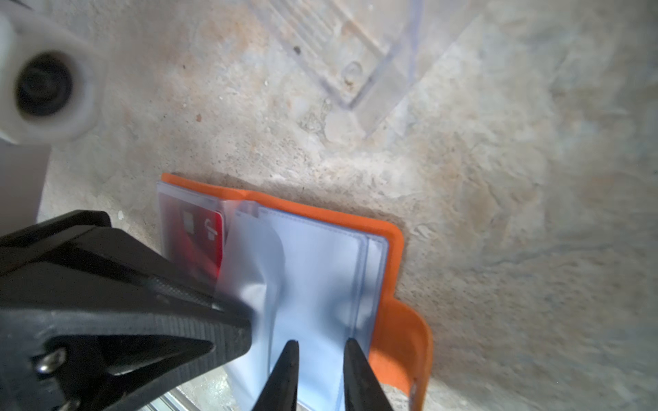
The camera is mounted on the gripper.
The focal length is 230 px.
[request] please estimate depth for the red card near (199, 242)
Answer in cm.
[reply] Approx. 14.2 centimeters.
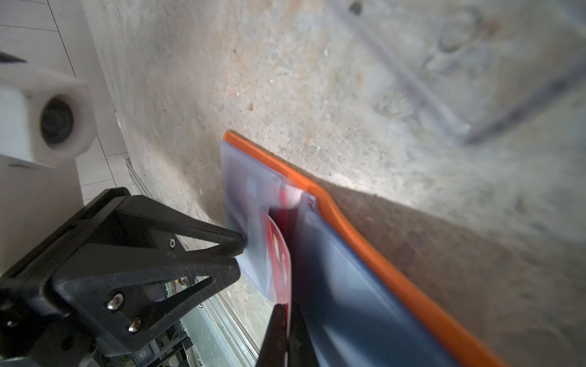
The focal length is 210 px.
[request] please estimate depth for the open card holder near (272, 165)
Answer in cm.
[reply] Approx. 10.1 centimeters.
